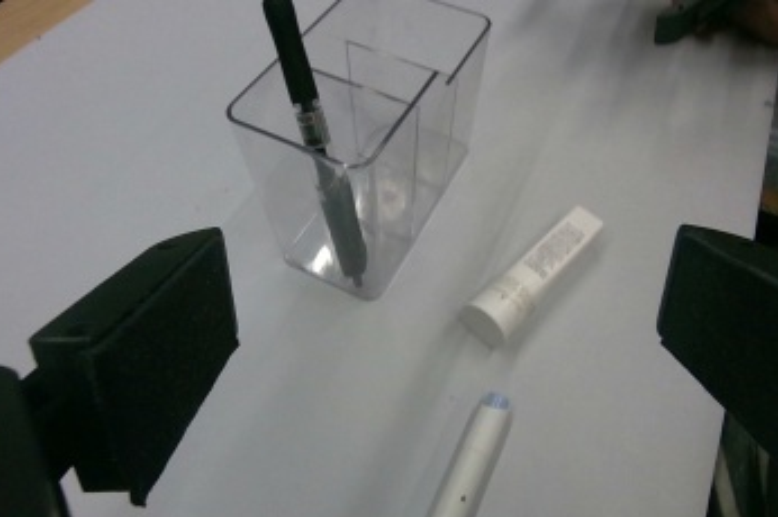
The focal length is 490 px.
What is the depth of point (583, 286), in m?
0.261
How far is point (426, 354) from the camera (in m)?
0.241
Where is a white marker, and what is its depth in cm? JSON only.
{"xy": [457, 497], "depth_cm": 19.6}
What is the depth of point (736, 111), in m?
0.332
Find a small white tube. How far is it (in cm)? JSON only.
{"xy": [502, 309], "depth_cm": 22.6}
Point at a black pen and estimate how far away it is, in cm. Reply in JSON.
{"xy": [336, 192], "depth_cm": 18.4}
